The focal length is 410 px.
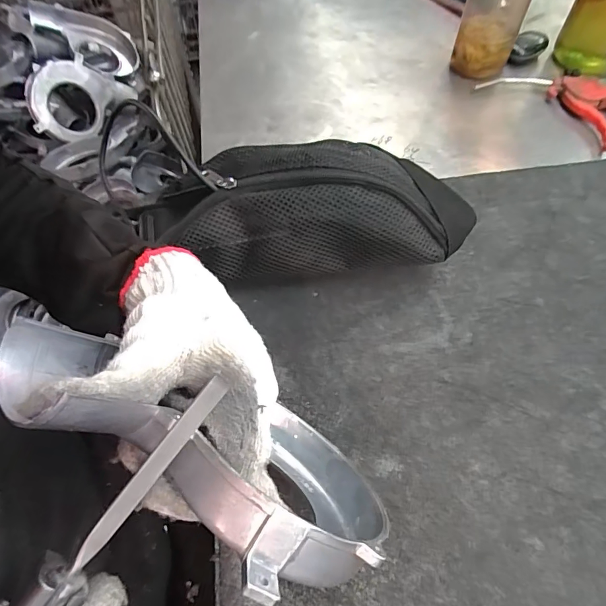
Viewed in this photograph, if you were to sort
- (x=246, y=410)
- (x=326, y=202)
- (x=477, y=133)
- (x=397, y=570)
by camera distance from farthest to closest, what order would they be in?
(x=477, y=133) → (x=326, y=202) → (x=397, y=570) → (x=246, y=410)

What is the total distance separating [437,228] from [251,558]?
0.274m

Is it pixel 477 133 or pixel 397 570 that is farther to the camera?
pixel 477 133

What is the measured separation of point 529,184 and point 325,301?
0.862 feet

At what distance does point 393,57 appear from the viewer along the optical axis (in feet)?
1.916

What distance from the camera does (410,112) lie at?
523 mm

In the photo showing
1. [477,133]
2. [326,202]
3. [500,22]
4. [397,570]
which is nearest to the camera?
[397,570]

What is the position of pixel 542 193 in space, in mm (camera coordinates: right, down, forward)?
(247, -111, 439)

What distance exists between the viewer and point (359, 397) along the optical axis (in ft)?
1.060

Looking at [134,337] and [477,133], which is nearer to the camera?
[134,337]

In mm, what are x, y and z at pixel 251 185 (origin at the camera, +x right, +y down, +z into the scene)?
(-42, -93, 334)

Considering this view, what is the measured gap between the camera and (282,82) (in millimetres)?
557

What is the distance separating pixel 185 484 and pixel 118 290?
13.0cm

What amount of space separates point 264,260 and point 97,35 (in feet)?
2.865

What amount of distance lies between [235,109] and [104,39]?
611 millimetres

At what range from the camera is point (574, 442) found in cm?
30.3

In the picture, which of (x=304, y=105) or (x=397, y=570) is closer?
(x=397, y=570)

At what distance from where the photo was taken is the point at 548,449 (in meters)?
0.300

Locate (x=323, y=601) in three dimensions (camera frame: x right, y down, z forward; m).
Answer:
(0.013, 0.190, 0.250)

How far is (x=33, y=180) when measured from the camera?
27.1 centimetres

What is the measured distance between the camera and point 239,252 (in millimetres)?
351

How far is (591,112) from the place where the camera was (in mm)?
500

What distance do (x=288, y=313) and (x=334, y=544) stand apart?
21.9 cm
